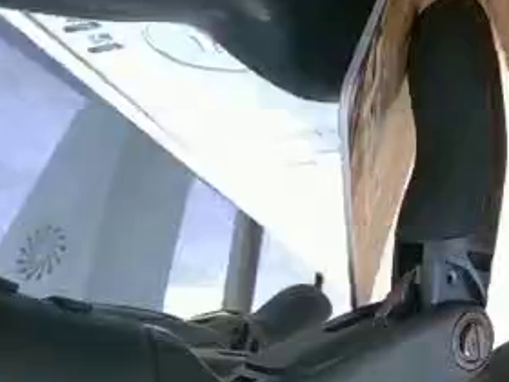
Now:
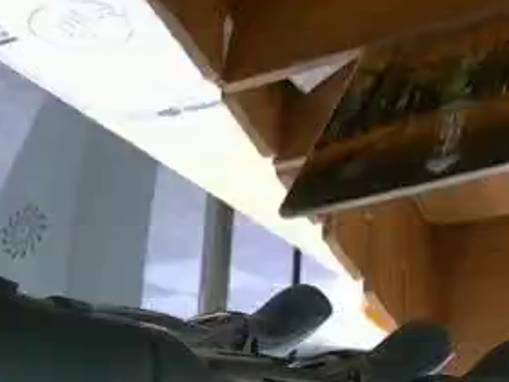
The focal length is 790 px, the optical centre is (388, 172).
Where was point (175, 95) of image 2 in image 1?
[309, 146]
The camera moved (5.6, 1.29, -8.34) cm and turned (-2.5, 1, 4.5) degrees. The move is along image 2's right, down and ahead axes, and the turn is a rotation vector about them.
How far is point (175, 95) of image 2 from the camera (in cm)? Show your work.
In image 1: (309, 146)
Lens distortion: small
Without the rotation = (309, 146) rotated by (2.5, -1, -4.5) degrees = (292, 118)
Shift in x = 292 - 175 = 117 px
Pixels from centre = 292 - 388 = -96 px
Depth = (focal length · move right - pixels from centre · move ahead) / shift = (790 · 5.6 - (-96) · (-8.34)) / 117 = (4424 - 800.64) / 117 = 3623.36 / 117 = 31.0 cm
